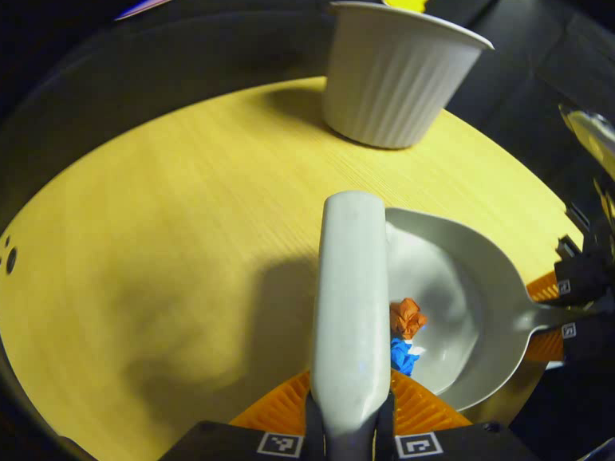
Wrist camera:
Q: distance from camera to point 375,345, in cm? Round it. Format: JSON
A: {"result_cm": 10}
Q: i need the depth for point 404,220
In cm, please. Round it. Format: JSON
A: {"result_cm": 21}
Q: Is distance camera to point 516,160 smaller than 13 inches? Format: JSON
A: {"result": false}
